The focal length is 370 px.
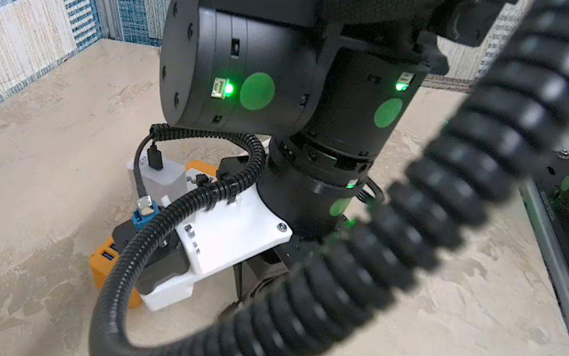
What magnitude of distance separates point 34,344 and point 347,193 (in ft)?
0.846

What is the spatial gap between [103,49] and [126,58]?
2.58 inches

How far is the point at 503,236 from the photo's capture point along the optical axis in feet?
1.339

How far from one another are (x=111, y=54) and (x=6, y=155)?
30.5 centimetres

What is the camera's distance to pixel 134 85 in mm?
580

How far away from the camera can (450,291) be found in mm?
351

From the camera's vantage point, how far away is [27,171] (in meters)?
0.407

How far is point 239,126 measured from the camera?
167mm

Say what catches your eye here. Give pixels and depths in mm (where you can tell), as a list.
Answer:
- orange power strip [106, 259]
- white adapter [161, 178]: 302 mm

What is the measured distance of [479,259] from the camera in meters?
0.383

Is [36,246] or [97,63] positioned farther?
[97,63]

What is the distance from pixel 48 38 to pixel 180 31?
627 millimetres

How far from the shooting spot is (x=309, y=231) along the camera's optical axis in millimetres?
232

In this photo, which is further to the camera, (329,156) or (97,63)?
(97,63)

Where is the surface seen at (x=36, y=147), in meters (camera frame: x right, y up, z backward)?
(-0.319, 0.037, -0.441)

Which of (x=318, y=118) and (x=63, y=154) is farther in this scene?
(x=63, y=154)

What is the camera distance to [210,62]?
0.143 meters

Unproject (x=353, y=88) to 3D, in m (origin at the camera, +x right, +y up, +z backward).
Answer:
(0.030, 0.040, -0.184)
